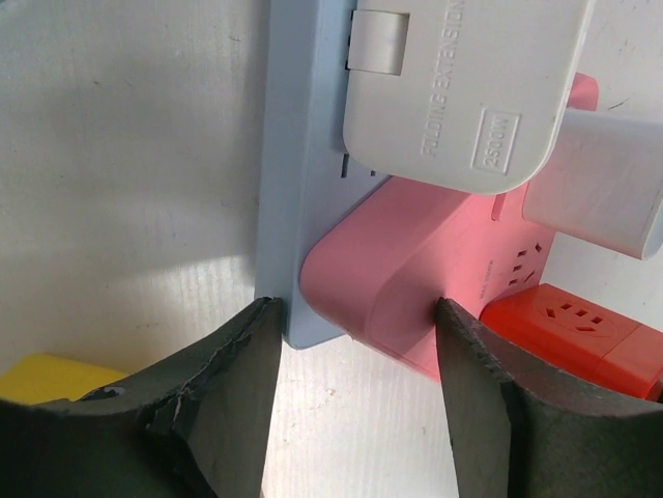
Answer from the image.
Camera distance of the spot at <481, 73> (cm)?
Approximately 11.0 centimeters.
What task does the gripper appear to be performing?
Grasping a pink power strip
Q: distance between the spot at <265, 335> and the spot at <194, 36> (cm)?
Approximately 9.8 centimeters.
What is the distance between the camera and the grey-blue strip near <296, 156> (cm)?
Approximately 13.7 centimeters.
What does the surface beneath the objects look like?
The surface is plain and pale, off-white to grey, with some small marks and shadows on it.
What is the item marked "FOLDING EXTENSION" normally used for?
It is normally used to supply mains power from a wall outlet to electrical devices.
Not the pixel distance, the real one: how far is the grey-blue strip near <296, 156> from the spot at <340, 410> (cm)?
Approximately 14.5 centimeters.
